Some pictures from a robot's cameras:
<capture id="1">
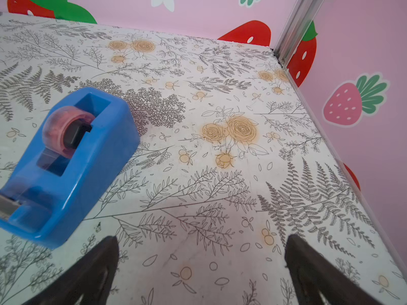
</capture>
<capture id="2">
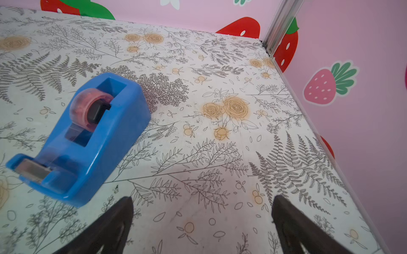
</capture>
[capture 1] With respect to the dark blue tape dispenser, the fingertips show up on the right side of the frame.
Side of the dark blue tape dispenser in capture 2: left.
